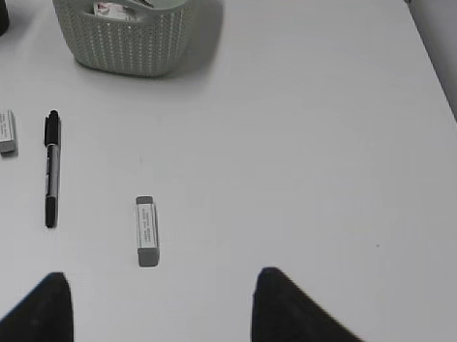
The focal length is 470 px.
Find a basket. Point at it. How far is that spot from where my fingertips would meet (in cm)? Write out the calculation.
Where the fingertips would meet: at (165, 305), depth ≈ 12.1 cm
Basket: at (147, 45), depth ≈ 48.3 cm
Forward = object depth - fingertip depth = 48.3 - 12.1 = 36.2 cm
Right of the fingertips ≈ -2.2 cm
Down from the fingertips ≈ -18.9 cm
Distance = √(forward² + right² + down²) = √(36.2² + (-2.2)² + (-18.9)²) = 40.9 cm
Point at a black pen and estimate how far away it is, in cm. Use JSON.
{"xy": [53, 123], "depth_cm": 46.9}
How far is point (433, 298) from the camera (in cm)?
37.3
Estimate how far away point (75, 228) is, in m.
0.40
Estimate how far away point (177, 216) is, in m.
0.41
